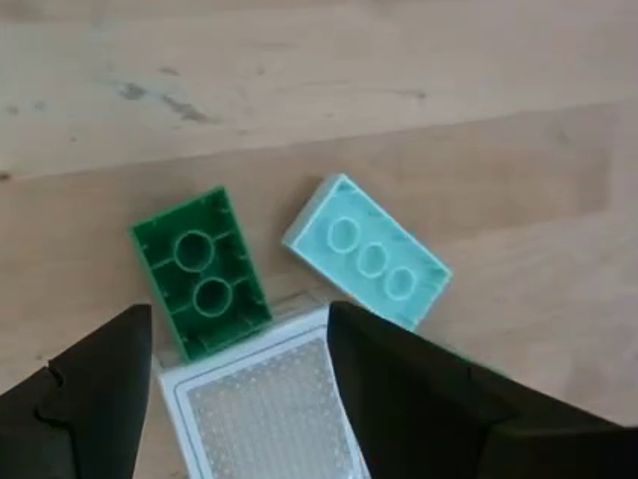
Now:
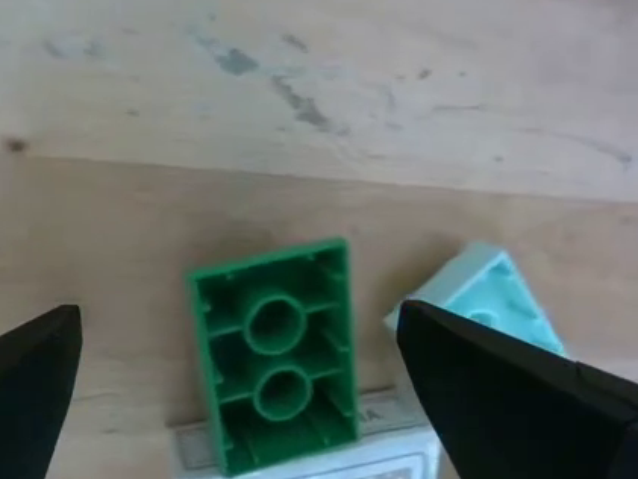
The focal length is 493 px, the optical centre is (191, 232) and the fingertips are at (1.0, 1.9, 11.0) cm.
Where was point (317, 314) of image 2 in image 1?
[223, 240]
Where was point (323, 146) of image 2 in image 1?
[205, 132]
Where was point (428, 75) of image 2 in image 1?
[264, 71]
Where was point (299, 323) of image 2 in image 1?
[210, 247]
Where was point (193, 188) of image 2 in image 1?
[124, 178]
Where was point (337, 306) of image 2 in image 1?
[233, 231]
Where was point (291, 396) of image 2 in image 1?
[220, 299]
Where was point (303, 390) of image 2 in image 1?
[227, 293]
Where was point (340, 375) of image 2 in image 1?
[249, 278]
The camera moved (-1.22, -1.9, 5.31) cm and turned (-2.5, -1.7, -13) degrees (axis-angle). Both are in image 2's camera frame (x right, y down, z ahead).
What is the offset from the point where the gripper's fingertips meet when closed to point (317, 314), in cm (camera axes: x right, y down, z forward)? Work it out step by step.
Match in image 1: (223, 240)
Lens distortion: small
Corrected for the turn = (223, 240) rotated by (2.5, 1.7, 13) degrees = (237, 227)
Parallax in y = 227 - 314 = -87 px
Pixels from centre = 227 - 232 = -5 px
Depth = (focal length · move down - pixels from centre · move ahead) / parallax = (493 · (-1.9) - (-5) · 5.31) / (-87) = (-936.7 - (-26.55)) / (-87) = -910.15 / (-87) = 10.5 cm
Right of the camera = (x - centre x) · depth / focal length = (317 - 191) · 10.5 / 493 = 2.7 cm
Down from the camera = (y - centre y) · depth / focal length = (314 - 232) · 10.5 / 493 = 1.7 cm
From the fingertips = (right, down, depth) - fingertips = (2.7, 1.7, 10.5) - (1.0, 1.9, 11.0) = (1.7, -0.2, -0.5) cm
Between the fingers? yes
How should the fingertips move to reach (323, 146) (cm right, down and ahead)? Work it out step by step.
Match in image 1: (205, 132)
Lens distortion: small
Corrected for the turn = (205, 132) rotated by (2.5, 1.7, 13) degrees = (245, 117)
Parallax in x = 245 - 323 = -78 px
Pixels from centre = 245 - 191 = 54 px
Depth = (focal length · move right - pixels from centre · move ahead) / parallax = (493 · (-1.22) - 54 · 5.31) / (-78) = (-601.46 - 286.74) / (-78) = -888.2 / (-78) = 11.4 cm
Right of the camera = (x - centre x) · depth / focal length = (323 - 191) · 11.4 / 493 = 3.1 cm
Down from the camera = (y - centre y) · depth / focal length = (146 - 232) · 11.4 / 493 = -2.0 cm
From the fingertips = (right, down, depth) - fingertips = (3.1, -2.0, 11.4) - (1.0, 1.9, 11.0) = (2.1, -3.9, 0.4) cm
Between the fingers? no
